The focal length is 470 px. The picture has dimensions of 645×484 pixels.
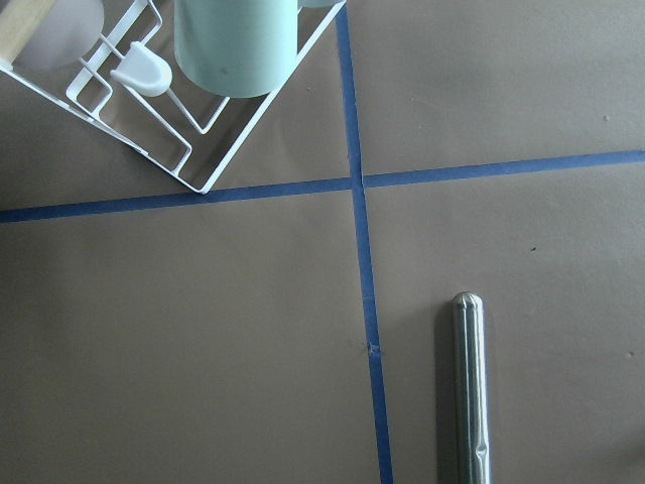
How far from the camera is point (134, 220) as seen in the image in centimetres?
36.9

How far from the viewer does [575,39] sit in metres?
0.377

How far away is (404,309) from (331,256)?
72 millimetres

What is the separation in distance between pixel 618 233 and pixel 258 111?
11.94 inches

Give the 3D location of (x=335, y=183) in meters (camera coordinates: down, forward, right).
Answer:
(-0.049, 0.373, 0.010)

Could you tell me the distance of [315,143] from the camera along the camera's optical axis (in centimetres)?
37.3

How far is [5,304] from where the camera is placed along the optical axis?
36.6 cm

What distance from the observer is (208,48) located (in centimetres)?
25.3

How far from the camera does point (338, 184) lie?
37.3cm

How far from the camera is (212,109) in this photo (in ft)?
1.211

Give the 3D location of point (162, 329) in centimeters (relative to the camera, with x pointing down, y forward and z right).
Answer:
(6.6, 36.8, -12.6)

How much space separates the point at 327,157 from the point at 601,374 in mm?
279

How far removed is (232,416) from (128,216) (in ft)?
0.582

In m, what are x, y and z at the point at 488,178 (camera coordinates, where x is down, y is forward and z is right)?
(-0.053, 0.375, 0.132)

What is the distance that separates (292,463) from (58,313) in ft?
0.715

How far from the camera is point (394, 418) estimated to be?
1.214 ft

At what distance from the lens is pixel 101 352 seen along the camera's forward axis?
367mm

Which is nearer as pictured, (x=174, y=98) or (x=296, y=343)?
(x=174, y=98)

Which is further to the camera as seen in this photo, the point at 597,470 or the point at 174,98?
the point at 597,470

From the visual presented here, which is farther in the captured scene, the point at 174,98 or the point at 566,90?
the point at 566,90

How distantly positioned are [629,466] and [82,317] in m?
0.451
